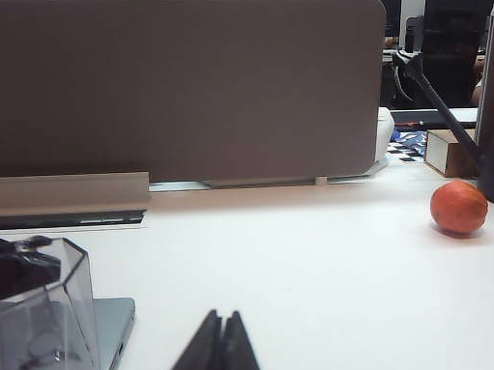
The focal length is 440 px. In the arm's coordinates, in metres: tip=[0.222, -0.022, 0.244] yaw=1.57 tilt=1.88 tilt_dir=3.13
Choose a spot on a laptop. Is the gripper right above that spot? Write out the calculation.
Laptop: pixel (114, 320)
Spot straight below the gripper: below the image
Error right in the image ≈ -0.147 m
Error up in the image ≈ 0.294 m
Image right, in the arm's axes = (cos(yaw), sin(yaw)) = (cos(1.57), sin(1.57)) = (0.001, 1.000)
Image up, in the arm's axes = (-sin(yaw), cos(yaw)) = (-1.000, 0.001)
Move = error right × image right + error up × image up = -0.147 × (0.001, 1.000) + 0.294 × (-1.000, 0.001) = (-0.294, -0.147) m
Goal = tip + move = (0.222, -0.022) + (-0.294, -0.147) = (-0.072, -0.169) m
Length of the move = √((-0.294)² + (-0.147)²) = 0.329 m
Lined up (within 0.02 m)? 0.329 ≥ 0.02, so no
